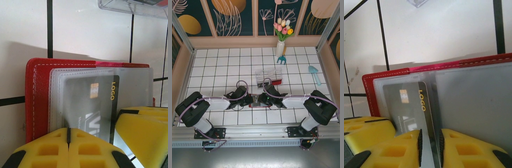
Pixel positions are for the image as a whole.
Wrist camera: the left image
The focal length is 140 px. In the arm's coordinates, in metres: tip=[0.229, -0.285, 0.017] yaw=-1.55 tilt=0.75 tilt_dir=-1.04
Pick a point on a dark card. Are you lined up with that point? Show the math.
Dark card: at (95, 105)
Spot straight below the gripper: (60, 130)
Gap right in the picture ~ 0.024 m
Gap up in the picture ~ 0.017 m
Picture right, in the arm's axes = (cos(yaw), sin(yaw)) = (cos(-1.55), sin(-1.55)) = (0.021, -1.000)
Picture up, in the arm's axes = (-sin(yaw), cos(yaw)) = (1.000, 0.021)
Move = gap right * picture right + gap up * picture up = 0.024 * (0.021, -1.000) + 0.017 * (1.000, 0.021) = (0.018, -0.024) m
Goal = tip + move = (0.229, -0.285) + (0.018, -0.024) = (0.247, -0.309) m
Distance to move = sqrt(0.018**2 + (-0.024)**2) = 0.030 m
Lined up (within 0.02 m)? 0.030 >= 0.02, so no
